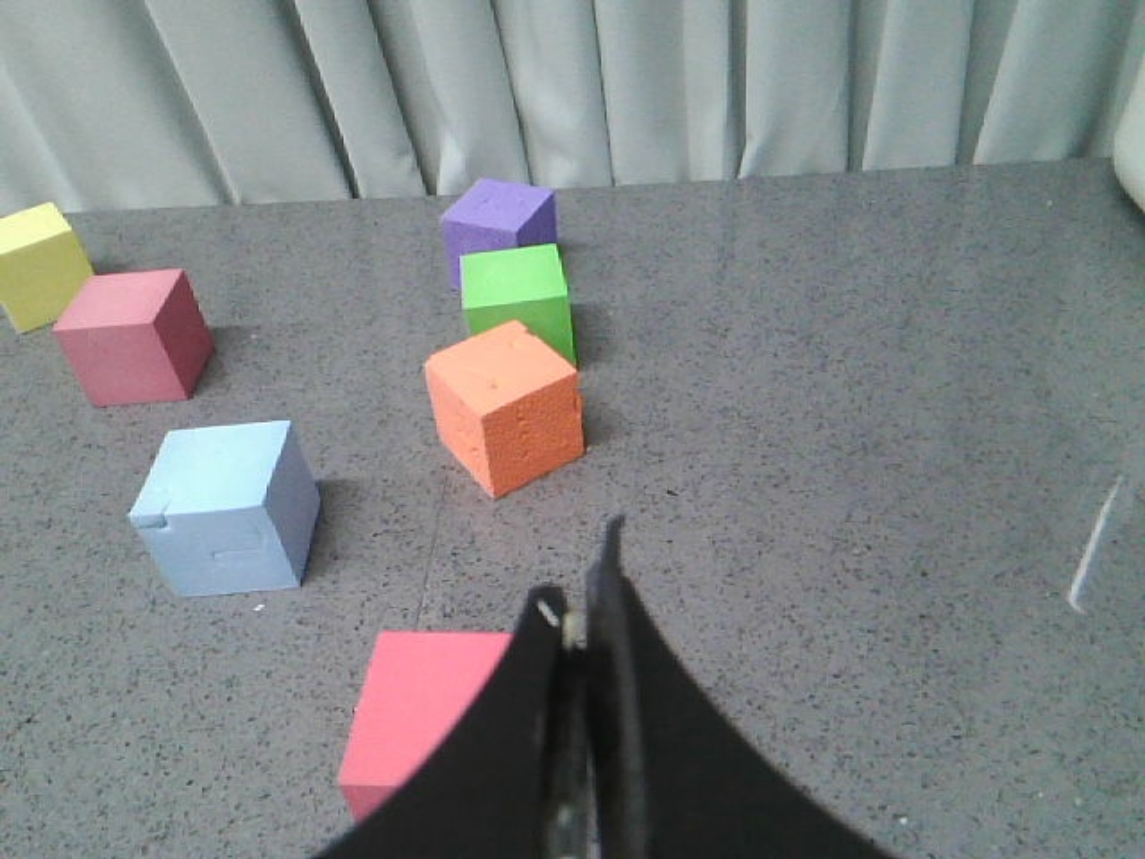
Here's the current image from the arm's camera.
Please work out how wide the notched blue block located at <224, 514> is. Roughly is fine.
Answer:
0.09 m, roughly.
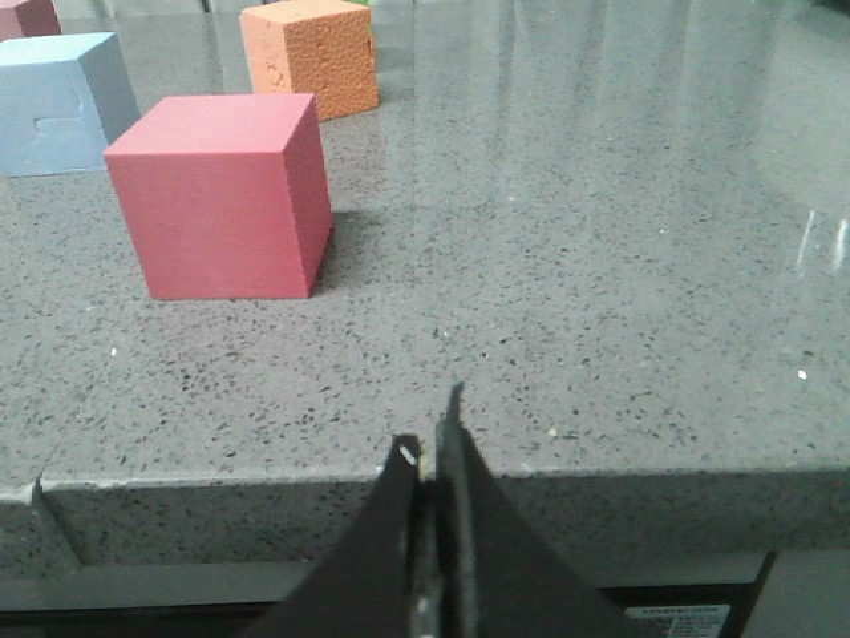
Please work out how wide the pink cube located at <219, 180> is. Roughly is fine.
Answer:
0.08 m, roughly.
